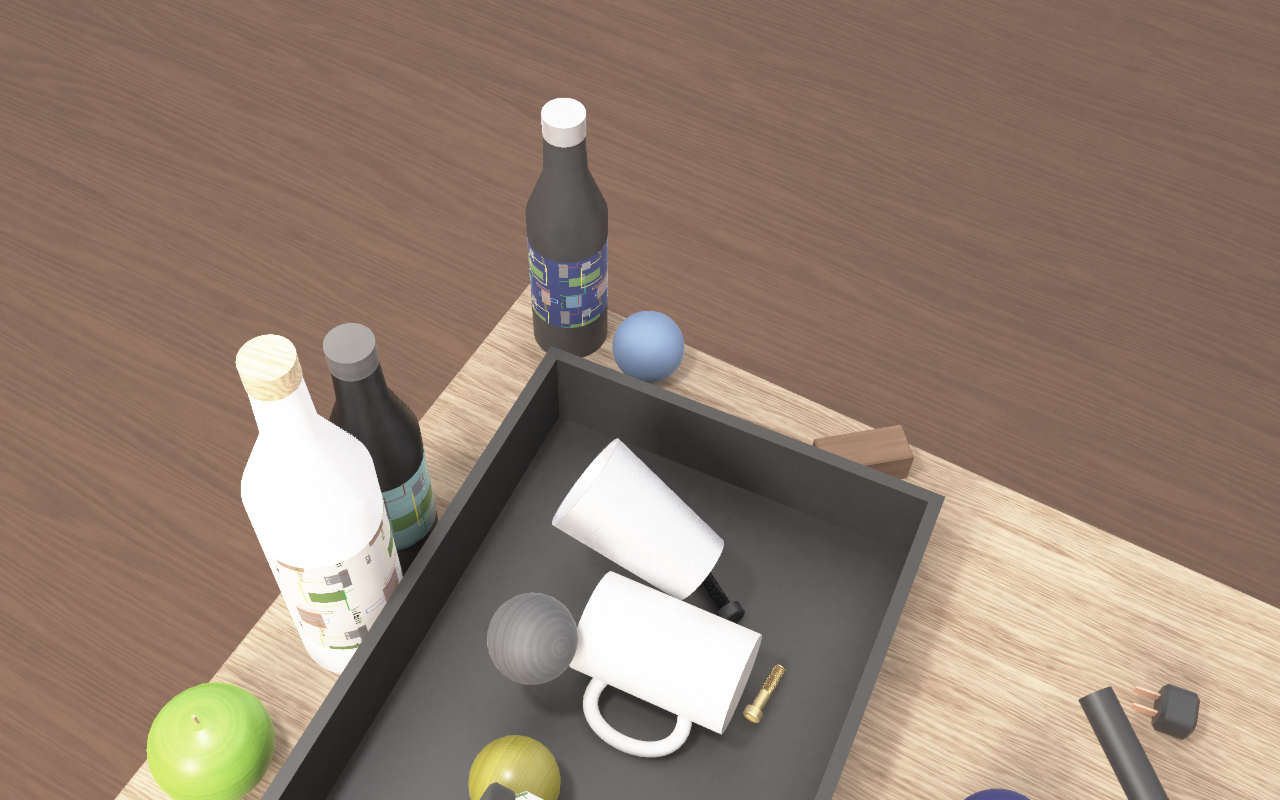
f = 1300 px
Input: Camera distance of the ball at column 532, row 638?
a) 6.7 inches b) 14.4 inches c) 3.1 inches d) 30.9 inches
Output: d)
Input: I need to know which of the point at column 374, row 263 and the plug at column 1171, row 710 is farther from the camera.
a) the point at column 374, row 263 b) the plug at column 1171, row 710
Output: a)
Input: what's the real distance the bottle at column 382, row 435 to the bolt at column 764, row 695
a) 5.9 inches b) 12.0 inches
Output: b)
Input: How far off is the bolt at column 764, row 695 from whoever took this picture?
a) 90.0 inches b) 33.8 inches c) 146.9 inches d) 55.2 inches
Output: b)
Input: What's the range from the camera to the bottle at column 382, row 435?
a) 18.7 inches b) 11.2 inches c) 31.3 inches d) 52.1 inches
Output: c)
